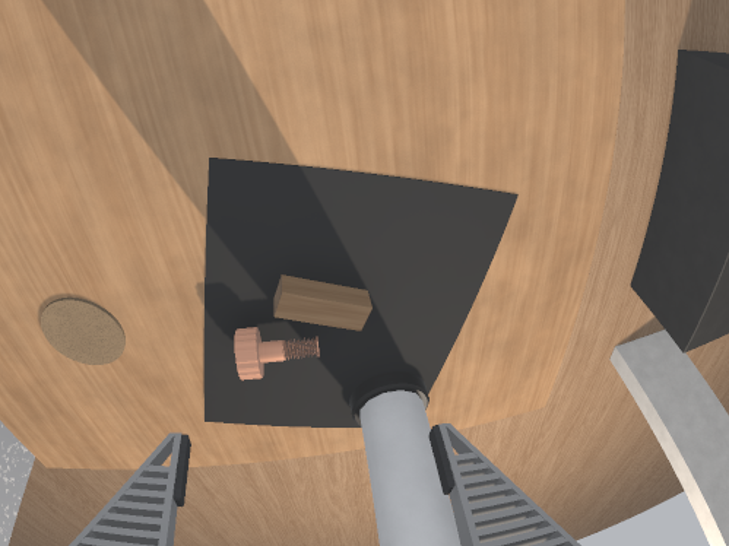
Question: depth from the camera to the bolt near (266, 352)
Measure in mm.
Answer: Roughly 398 millimeters.

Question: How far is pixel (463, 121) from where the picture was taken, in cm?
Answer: Roughly 33.3 centimeters.

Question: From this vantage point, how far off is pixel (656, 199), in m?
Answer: Roughly 1.287 meters.

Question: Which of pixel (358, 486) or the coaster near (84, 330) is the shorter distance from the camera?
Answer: The coaster near (84, 330).

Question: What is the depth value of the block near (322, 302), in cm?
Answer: Roughly 38.2 centimeters.

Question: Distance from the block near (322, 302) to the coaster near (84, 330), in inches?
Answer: Roughly 9.4 inches.

